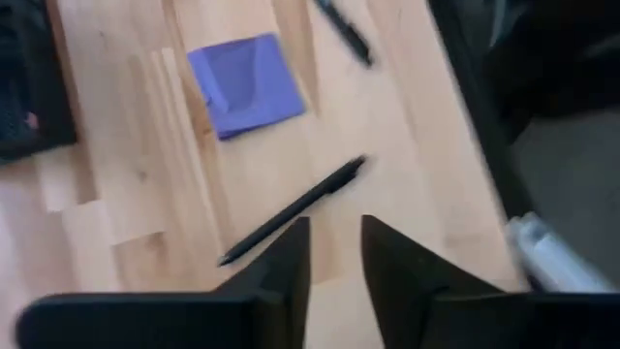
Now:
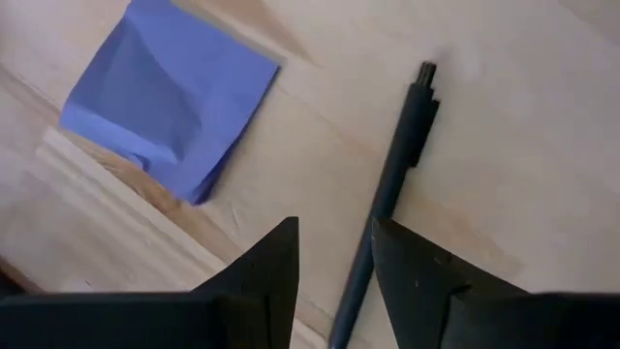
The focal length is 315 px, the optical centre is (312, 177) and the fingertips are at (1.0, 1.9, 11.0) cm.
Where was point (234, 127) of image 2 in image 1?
[266, 119]
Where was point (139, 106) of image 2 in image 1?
[230, 76]
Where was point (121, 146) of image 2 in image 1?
[206, 87]
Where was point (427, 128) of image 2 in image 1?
[344, 183]
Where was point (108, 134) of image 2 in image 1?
[206, 77]
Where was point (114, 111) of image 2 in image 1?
[216, 69]
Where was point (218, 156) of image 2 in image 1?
[250, 124]
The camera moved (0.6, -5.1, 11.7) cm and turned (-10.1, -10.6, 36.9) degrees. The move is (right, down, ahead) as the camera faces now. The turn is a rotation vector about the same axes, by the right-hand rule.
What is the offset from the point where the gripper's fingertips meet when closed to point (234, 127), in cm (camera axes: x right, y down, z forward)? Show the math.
Match in image 1: (266, 119)
Lens distortion: small
With the camera's turn undone = (266, 119) rotated by (10.1, 10.6, -36.9) degrees = (276, 87)
Parallax in x = 276 - 234 = 42 px
Pixels from centre = 276 - 312 = -36 px
Depth = (focal length * move right - pixels from centre * move ahead) / parallax = (315 * 0.6 - (-36) * 11.7) / 42 = (189 - (-421.2)) / 42 = 610.2 / 42 = 14.5 cm
Right of the camera = (x - centre x) * depth / focal length = (234 - 312) * 14.5 / 315 = -3.6 cm
Down from the camera = (y - centre y) * depth / focal length = (127 - 177) * 14.5 / 315 = -2.3 cm
Offset = (right, down, depth) - fingertips = (-3.6, -2.3, 14.5) - (1.0, 1.9, 11.0) = (-4.6, -4.2, 3.5) cm
If I closed now, would that point be between the fingertips? no
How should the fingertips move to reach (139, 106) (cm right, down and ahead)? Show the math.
Match in image 1: (230, 76)
Lens distortion: small
With the camera's turn undone = (230, 76) rotated by (10.1, 10.6, -36.9) degrees = (222, 75)
Parallax in x = 222 - 139 = 83 px
Pixels from centre = 222 - 312 = -90 px
Depth = (focal length * move right - pixels from centre * move ahead) / parallax = (315 * 0.6 - (-90) * 11.7) / 83 = (189 - (-1053)) / 83 = 1242 / 83 = 15.0 cm
Right of the camera = (x - centre x) * depth / focal length = (139 - 312) * 15.0 / 315 = -8.2 cm
Down from the camera = (y - centre y) * depth / focal length = (106 - 177) * 15.0 / 315 = -3.4 cm
Offset = (right, down, depth) - fingertips = (-8.2, -3.4, 15.0) - (1.0, 1.9, 11.0) = (-9.2, -5.3, 4.0) cm
If I closed now, would that point be between the fingertips? no
